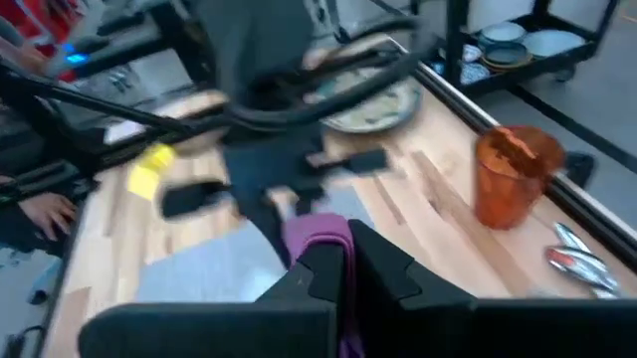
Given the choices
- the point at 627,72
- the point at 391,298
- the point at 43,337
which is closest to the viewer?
the point at 391,298

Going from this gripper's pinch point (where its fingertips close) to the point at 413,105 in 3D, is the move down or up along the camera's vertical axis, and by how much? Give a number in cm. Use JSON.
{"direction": "up", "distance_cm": 16.3}

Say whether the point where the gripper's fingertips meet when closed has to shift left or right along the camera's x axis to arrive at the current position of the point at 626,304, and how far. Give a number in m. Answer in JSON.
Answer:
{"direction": "right", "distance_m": 0.024}

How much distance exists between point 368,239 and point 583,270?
412mm

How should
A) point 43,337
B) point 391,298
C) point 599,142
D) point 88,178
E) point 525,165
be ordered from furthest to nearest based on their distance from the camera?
point 599,142 > point 88,178 > point 43,337 > point 525,165 > point 391,298

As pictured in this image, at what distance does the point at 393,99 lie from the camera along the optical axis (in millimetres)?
655

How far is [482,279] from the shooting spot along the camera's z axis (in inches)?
15.09

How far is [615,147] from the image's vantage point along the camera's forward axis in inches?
61.13

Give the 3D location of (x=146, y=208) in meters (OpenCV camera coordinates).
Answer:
(-0.315, 0.053, 0.602)

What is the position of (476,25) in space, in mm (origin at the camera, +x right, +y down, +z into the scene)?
(1137, -1094, 2262)

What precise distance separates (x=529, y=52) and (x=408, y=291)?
239.4 cm

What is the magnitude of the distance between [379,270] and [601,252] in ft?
1.495

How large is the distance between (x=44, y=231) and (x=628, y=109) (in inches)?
103.41

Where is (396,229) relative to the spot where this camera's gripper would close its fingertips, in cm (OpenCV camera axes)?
(10.4, 5.1, 34.7)

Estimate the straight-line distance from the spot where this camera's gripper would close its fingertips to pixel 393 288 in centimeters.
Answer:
4.7

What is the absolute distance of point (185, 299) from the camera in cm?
45.4

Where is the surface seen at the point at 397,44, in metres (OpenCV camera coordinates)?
(0.212, -0.351, 0.829)

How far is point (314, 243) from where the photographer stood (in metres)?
0.085

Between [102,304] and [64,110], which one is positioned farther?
[64,110]

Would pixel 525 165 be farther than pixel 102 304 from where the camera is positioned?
No

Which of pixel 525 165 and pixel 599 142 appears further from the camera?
pixel 599 142

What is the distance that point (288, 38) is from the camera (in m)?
0.188

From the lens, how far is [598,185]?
1.441m

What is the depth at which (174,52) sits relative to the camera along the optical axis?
121.2 centimetres

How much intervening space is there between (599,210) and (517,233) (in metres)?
0.101

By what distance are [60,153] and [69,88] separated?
0.140 meters

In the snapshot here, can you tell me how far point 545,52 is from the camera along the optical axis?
6.461ft
